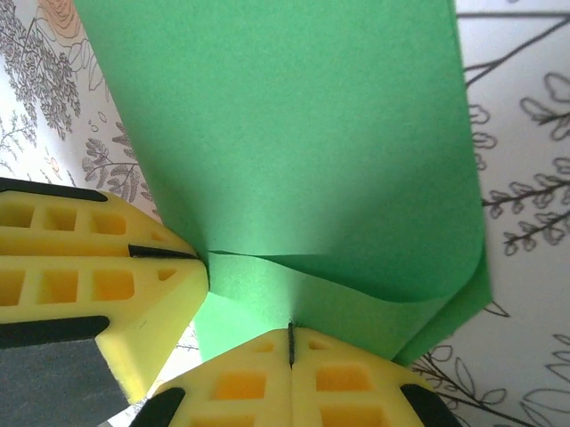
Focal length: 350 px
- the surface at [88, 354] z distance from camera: 7.6 cm
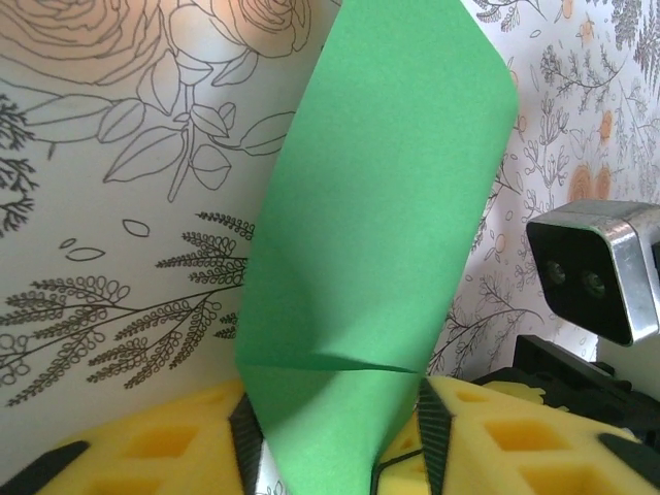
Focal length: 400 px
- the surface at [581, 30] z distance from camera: 21.1 cm
